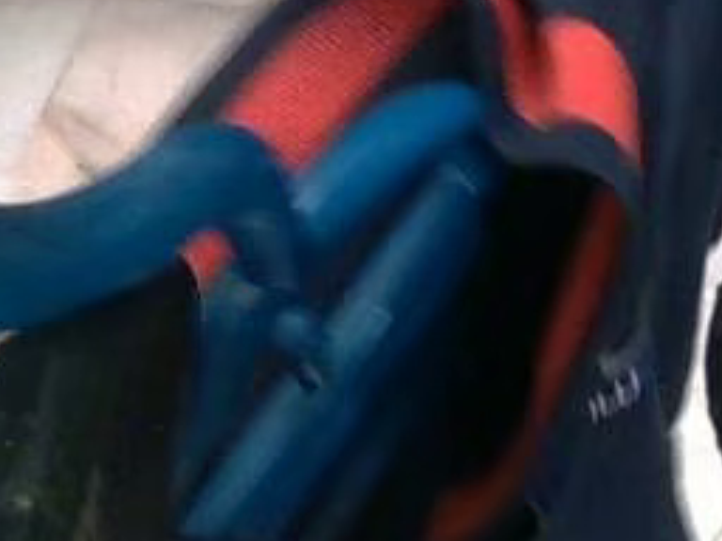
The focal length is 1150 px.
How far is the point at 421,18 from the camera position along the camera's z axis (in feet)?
0.42

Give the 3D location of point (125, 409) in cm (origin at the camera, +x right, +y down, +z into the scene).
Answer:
(-1.5, 0.9, 7.2)

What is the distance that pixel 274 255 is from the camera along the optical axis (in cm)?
10.9

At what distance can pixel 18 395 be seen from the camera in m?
0.07

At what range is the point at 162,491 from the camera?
82 mm

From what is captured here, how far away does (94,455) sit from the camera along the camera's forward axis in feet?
0.22

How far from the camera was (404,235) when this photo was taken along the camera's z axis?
0.13m

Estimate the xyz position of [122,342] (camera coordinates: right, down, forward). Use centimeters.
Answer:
(-1.6, 0.5, 7.6)

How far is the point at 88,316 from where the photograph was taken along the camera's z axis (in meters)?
0.08

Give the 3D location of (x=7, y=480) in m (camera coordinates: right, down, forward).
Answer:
(-0.020, 0.012, 0.065)

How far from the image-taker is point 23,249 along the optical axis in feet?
0.24

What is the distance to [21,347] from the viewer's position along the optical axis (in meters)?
0.07
